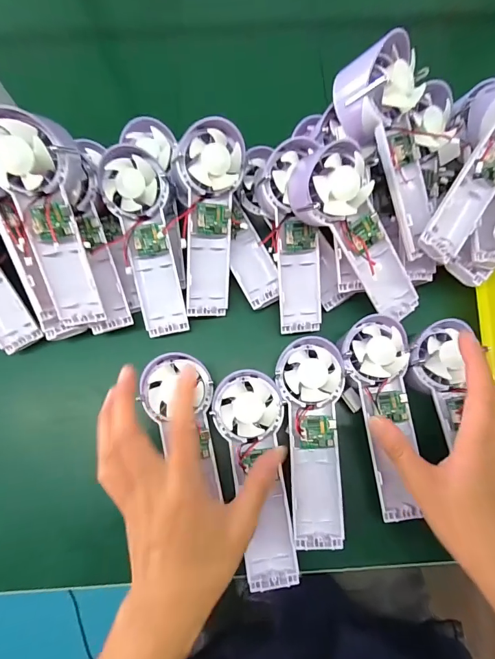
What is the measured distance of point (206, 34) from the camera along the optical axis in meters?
0.63

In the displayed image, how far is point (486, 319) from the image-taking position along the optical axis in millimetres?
361

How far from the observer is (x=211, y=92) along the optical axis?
688 millimetres

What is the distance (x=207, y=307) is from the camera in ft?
1.24

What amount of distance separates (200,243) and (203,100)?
1.540 feet

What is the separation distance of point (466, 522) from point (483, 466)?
0.04 meters

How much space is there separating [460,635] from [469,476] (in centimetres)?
25.8

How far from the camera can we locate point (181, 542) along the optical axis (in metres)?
0.25

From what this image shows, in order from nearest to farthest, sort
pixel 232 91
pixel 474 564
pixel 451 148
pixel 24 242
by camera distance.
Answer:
1. pixel 474 564
2. pixel 24 242
3. pixel 451 148
4. pixel 232 91

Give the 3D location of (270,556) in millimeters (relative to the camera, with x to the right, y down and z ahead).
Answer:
(19, 188, 311)

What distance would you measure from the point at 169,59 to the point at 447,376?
0.67 meters

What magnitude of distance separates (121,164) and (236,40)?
466 millimetres

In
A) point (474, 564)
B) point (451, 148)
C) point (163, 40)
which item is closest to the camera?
point (474, 564)

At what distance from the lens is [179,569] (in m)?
0.25

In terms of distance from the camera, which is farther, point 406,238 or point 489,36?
point 489,36

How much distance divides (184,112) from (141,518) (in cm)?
69.4

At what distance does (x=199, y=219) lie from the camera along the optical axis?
0.35m

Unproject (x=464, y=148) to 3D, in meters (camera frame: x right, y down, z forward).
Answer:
(0.207, -0.172, 0.357)

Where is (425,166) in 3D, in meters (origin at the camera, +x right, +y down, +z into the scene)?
(0.174, -0.159, 0.366)

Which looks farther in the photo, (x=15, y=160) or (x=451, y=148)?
(x=451, y=148)

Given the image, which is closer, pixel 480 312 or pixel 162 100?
pixel 480 312

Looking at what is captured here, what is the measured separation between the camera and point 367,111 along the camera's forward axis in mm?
304

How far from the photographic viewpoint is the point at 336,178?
298 millimetres
